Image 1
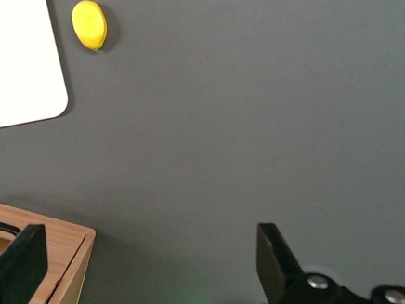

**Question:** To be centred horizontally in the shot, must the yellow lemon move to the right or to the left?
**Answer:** right

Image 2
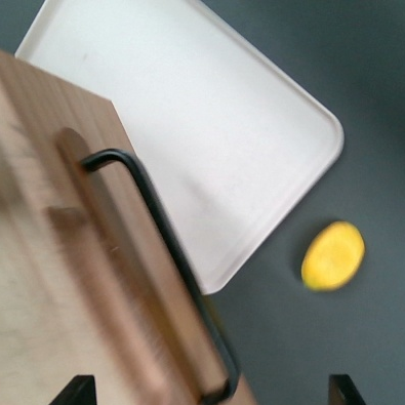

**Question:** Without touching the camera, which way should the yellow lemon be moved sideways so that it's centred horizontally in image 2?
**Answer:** left

